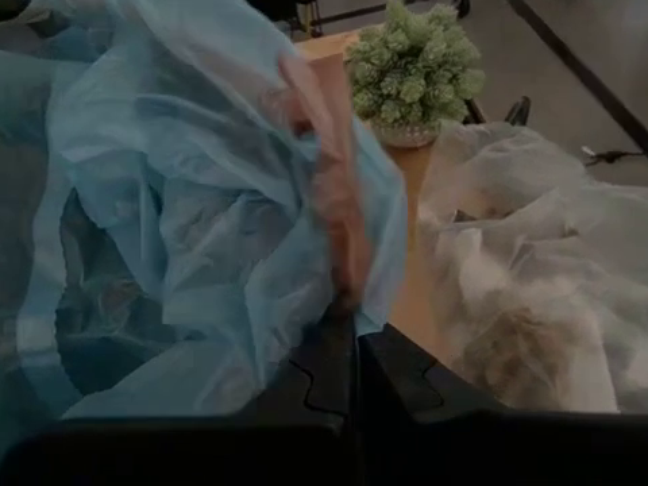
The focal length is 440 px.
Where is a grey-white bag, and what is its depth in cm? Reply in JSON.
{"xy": [570, 270], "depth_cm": 29.8}
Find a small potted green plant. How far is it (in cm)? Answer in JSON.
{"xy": [416, 54], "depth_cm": 41.7}
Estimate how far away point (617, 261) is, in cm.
30.2
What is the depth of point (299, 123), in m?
0.105
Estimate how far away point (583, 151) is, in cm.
160.1
